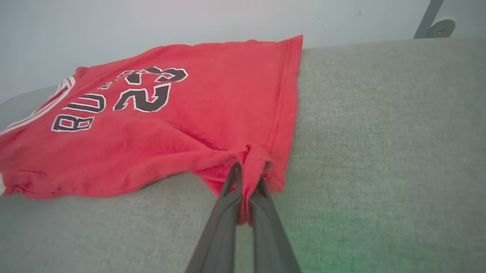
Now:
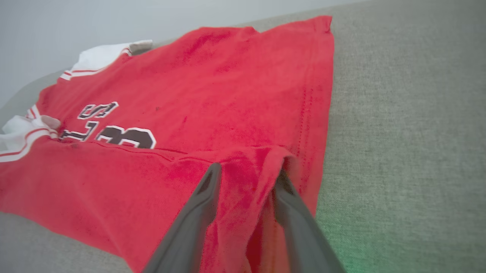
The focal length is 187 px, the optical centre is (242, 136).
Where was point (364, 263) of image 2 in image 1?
out of view
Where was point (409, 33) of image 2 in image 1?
[391, 89]
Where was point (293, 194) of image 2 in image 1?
on the gripper
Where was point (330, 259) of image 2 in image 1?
on the gripper
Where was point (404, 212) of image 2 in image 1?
out of view
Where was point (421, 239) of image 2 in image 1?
out of view
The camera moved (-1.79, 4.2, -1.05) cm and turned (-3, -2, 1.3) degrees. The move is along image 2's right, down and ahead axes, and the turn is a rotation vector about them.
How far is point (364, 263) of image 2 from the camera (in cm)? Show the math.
Match in image 1: out of view, so can't triangulate
Depth by eye: about 9.7 cm
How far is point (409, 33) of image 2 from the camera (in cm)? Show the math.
Match in image 1: (391, 89)
Lens distortion: too large to triangulate
Depth by eye: about 16.2 cm
